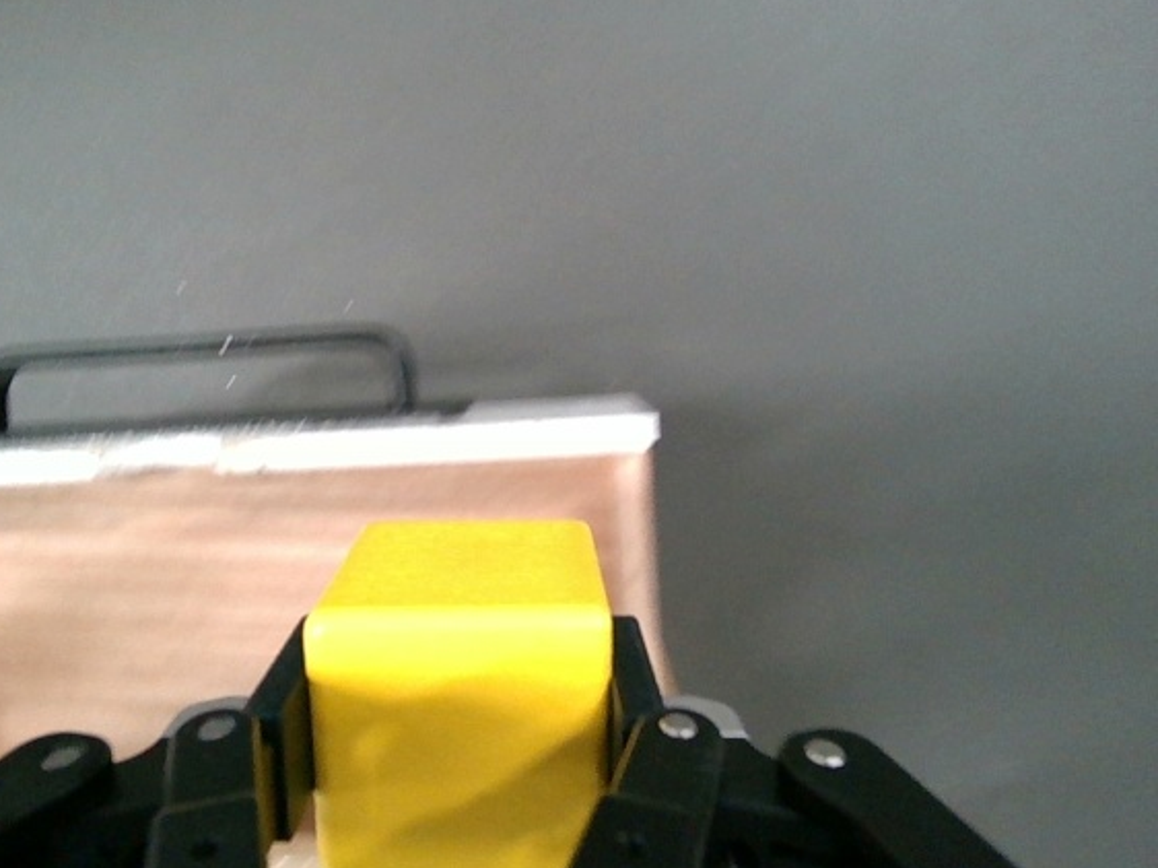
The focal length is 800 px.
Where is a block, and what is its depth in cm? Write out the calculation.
Pixel: (460, 640)
Edge pixels: (312, 699), (606, 699)
Size in the image = 606 - 312 = 294 px
Actual size ~ 4.8 cm
Distance = focal length * actual size / size in the image = 800 * 4.8 / 294 = 13.1 cm
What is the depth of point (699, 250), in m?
0.424
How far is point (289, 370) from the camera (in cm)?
43.6
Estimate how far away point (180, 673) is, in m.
0.333
